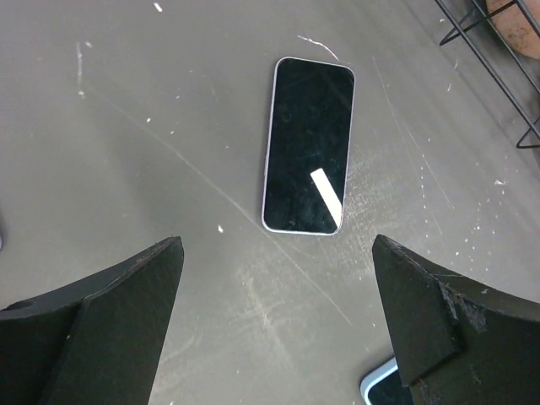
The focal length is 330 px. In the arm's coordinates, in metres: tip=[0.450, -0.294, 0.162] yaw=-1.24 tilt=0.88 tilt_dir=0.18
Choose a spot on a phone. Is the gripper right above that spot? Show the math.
Phone: at (314, 92)
Where the gripper would land: (251, 224)
Error right in the picture ≈ 0.053 m
Error up in the picture ≈ 0.112 m
Picture right, in the arm's axes = (cos(yaw), sin(yaw)) = (cos(-1.24), sin(-1.24)) = (0.325, -0.946)
Picture up, in the arm's axes = (-sin(yaw), cos(yaw)) = (0.946, 0.325)
Move = error right × picture right + error up × picture up = 0.053 × (0.325, -0.946) + 0.112 × (0.946, 0.325) = (0.123, -0.014) m
New position = tip + move = (0.450, -0.294) + (0.123, -0.014) = (0.573, -0.308) m
Length of the move = √(0.123² + (-0.014)²) = 0.124 m
Lined up (within 0.02 m)? 0.124 ≥ 0.02, so no
